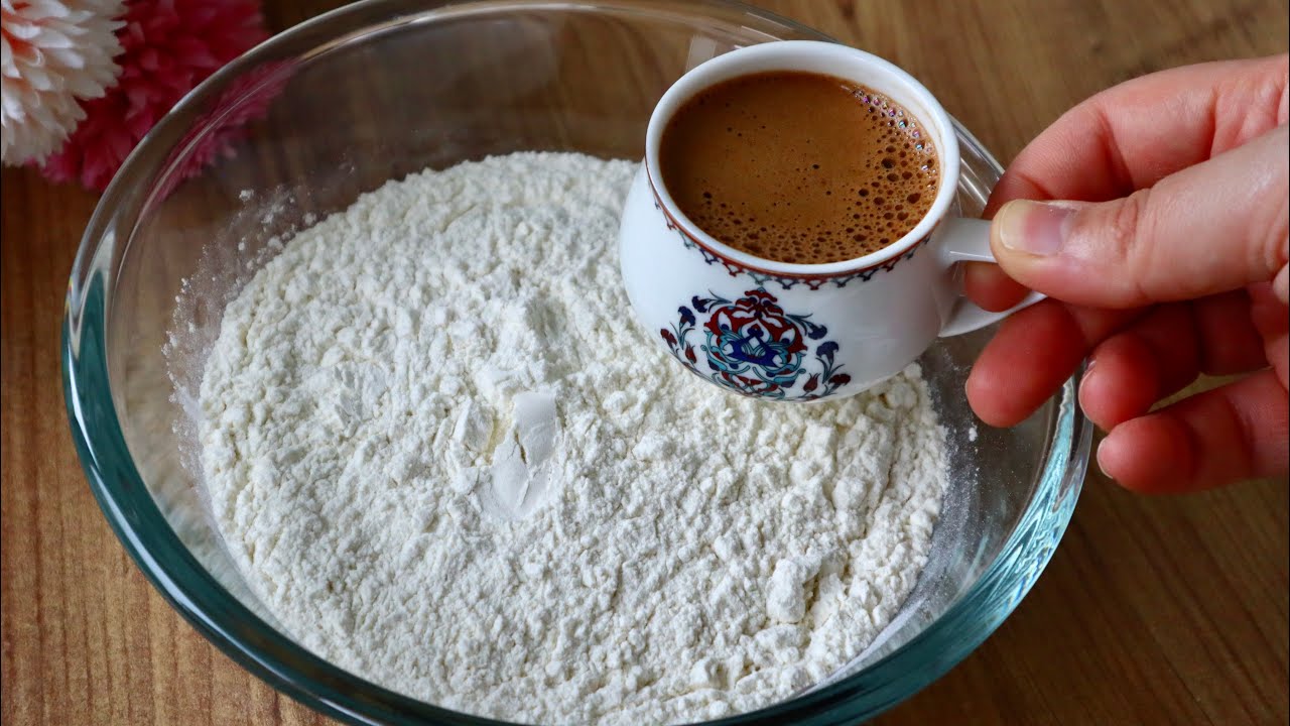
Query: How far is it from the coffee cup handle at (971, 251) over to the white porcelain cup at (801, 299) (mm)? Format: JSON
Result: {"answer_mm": 35}
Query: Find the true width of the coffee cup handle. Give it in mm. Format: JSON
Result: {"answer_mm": 20}
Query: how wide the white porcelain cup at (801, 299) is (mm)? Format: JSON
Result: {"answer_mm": 69}
